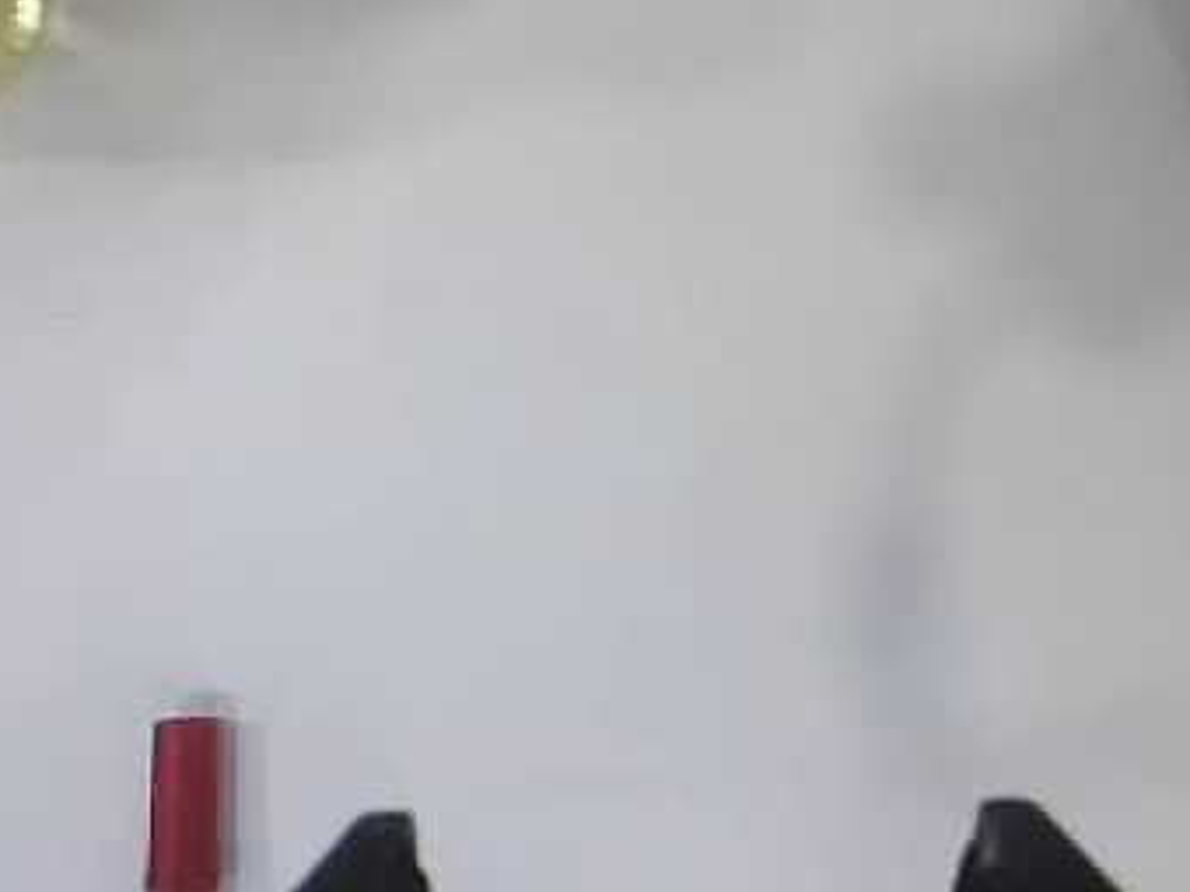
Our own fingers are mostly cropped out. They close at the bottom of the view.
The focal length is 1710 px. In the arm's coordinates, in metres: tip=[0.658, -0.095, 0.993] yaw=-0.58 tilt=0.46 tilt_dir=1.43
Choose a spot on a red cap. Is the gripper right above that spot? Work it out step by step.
Red cap: pixel (190, 760)
Spot straight below the gripper: (890, 619)
Error right in the picture ≈ -0.136 m
Error up in the picture ≈ -0.028 m
Picture right, in the arm's axes = (cos(yaw), sin(yaw)) = (cos(-0.58), sin(-0.58)) = (0.836, -0.548)
Picture up, in the arm's axes = (-sin(yaw), cos(yaw)) = (0.548, 0.836)
Move = error right × picture right + error up × picture up = -0.136 × (0.836, -0.548) + (-0.028) × (0.548, 0.836) = (-0.129, 0.051) m
Goal = tip + move = (0.658, -0.095) + (-0.129, 0.051) = (0.529, -0.044) m
Length of the move = √((-0.129)² + 0.051²) = 0.139 m
Lined up (within 0.02 m)? 0.139 ≥ 0.02, so no
